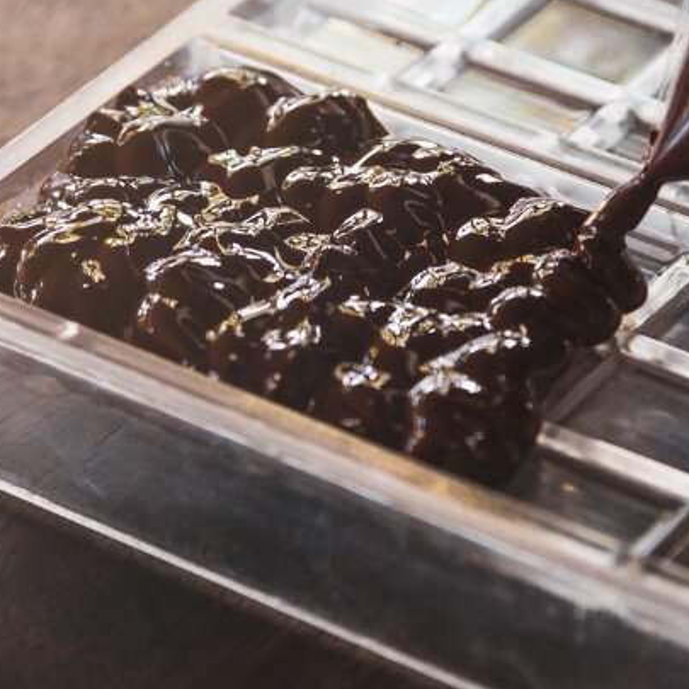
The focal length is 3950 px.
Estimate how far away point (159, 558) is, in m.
0.490
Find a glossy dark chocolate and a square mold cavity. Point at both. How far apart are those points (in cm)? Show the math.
Glossy dark chocolate: pixel (315, 264), depth ≈ 50.4 cm
Square mold cavity: pixel (662, 417), depth ≈ 50.3 cm
Difference across the image ≈ 4.8 cm
Depth difference = 50.4 - 50.3 = 0.1 cm
Total distance = sqrt(difference across the image^2 + depth difference^2) = sqrt(4.8^2 + 0.1^2) = 4.8 cm
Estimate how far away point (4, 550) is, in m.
0.492
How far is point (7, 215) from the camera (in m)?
0.522
